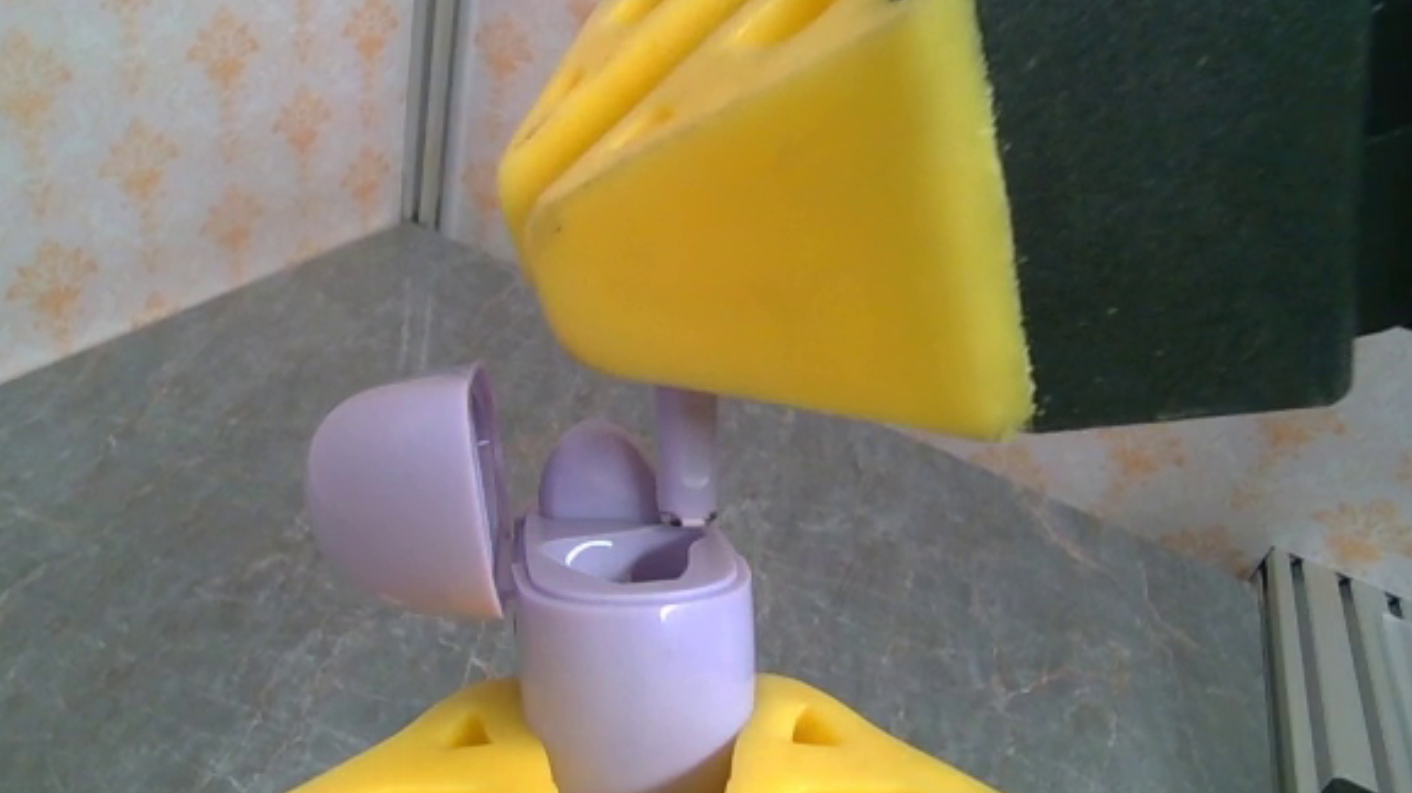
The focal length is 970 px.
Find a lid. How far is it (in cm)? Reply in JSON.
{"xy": [407, 488], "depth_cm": 7.6}
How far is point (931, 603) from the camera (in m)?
0.549
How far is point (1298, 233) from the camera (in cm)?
7.1
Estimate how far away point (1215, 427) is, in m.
0.648
